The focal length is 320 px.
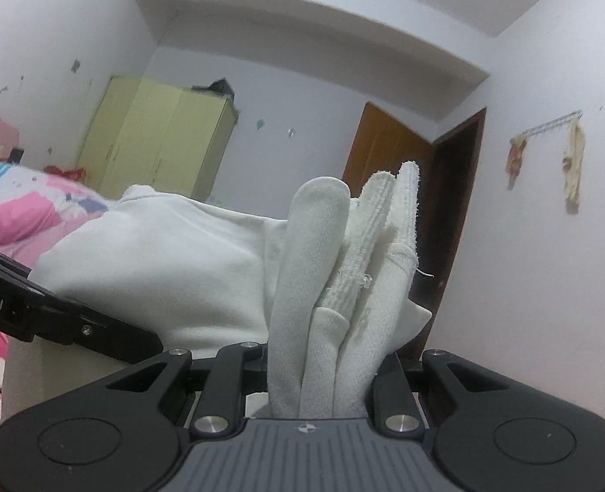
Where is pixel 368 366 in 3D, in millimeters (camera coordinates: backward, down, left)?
(-76, 30, -16)

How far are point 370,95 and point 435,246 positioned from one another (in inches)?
54.85

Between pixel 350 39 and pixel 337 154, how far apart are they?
1030 millimetres

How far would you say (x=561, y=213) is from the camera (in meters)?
0.936

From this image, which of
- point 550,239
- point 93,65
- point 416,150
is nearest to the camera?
point 550,239

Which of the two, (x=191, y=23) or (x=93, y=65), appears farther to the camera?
(x=191, y=23)

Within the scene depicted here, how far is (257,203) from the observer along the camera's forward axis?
8.315ft

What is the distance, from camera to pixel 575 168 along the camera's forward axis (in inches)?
33.93

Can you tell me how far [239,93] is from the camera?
2517mm

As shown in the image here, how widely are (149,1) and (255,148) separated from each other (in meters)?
1.703

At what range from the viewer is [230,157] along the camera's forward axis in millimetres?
2525

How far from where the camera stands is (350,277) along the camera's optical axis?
0.089 metres

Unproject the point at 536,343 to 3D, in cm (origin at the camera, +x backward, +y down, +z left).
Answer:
(-89.5, 33.7, -82.2)

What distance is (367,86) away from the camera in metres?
2.544

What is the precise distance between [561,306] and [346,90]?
233.9 centimetres

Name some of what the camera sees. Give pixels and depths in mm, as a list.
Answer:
- yellow wardrobe [160,144]: 2065 mm

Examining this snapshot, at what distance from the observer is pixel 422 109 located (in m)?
2.567

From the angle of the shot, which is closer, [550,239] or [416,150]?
[550,239]
